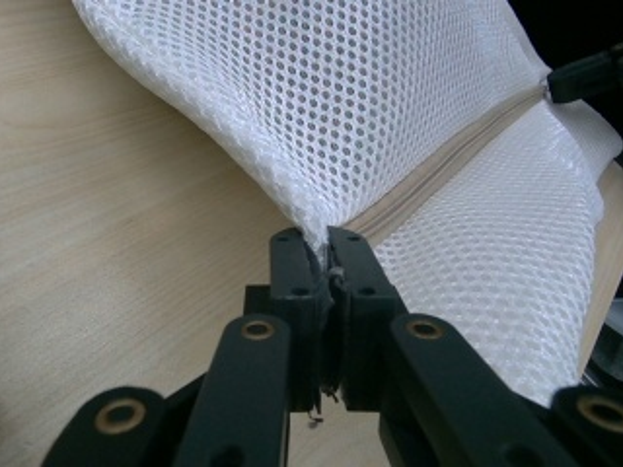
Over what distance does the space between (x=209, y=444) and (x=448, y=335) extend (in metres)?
0.04

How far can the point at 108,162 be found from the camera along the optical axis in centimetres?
16.7

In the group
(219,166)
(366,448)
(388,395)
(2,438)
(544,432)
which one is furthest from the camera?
(219,166)

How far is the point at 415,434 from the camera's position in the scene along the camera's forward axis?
68 millimetres

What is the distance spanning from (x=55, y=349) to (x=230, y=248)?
73mm

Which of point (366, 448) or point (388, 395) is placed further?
point (366, 448)

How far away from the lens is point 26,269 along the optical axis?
0.13 metres

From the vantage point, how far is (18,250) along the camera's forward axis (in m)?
0.14

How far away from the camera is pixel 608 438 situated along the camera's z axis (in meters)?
0.05

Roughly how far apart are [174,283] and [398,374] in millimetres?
110

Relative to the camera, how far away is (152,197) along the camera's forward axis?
168 mm

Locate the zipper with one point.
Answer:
(450, 166)

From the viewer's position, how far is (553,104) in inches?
13.62

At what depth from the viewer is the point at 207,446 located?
47 mm

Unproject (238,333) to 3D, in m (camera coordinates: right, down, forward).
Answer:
(-0.012, 0.016, 0.068)

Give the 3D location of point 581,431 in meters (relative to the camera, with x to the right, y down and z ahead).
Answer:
(0.033, 0.024, 0.054)

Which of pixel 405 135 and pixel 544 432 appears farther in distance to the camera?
pixel 405 135

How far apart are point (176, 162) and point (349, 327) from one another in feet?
0.44
